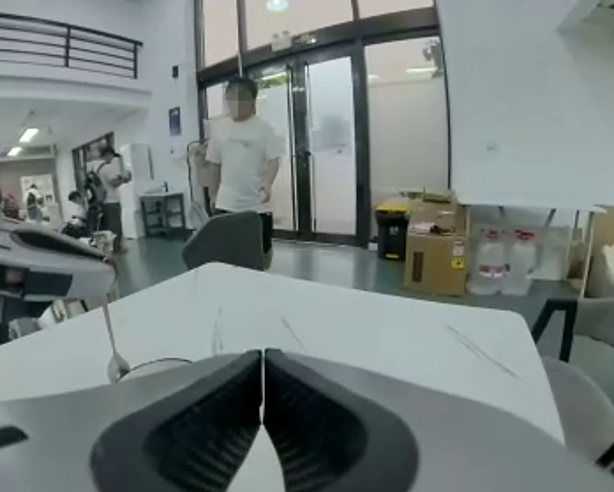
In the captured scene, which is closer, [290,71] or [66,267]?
[66,267]

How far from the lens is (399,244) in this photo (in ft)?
8.898

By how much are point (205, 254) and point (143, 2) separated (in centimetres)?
523.4

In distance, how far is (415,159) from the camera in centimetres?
274.8

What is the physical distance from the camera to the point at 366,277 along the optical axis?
8.165 feet

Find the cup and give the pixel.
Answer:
[157,367]

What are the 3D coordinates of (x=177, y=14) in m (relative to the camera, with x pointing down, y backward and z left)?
(-3.541, -2.910, 1.883)

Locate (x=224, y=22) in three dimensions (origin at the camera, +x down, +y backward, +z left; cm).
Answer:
(-329.4, -302.2, 111.2)

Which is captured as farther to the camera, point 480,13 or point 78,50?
point 78,50

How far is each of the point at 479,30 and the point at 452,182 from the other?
1506mm

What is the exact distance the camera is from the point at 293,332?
40.3cm

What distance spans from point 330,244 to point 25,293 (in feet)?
10.904

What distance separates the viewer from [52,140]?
165.91 inches

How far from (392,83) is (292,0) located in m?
1.757

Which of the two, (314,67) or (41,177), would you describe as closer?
(314,67)

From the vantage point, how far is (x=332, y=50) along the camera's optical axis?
2.691 metres

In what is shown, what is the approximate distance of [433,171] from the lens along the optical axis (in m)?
2.707

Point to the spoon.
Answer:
(117, 367)

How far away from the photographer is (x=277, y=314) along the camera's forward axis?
1.484ft
